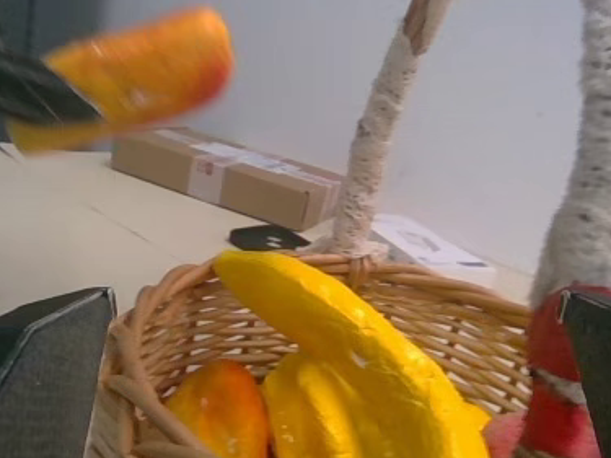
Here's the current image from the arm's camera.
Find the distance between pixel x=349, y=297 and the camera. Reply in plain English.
Pixel x=349, y=297 sits about 25.4 centimetres away.

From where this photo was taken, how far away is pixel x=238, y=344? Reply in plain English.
It's roughly 29.5 centimetres from the lens.

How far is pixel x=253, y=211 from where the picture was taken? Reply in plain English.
About 75.3 centimetres.

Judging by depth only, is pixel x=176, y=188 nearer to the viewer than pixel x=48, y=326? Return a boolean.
False

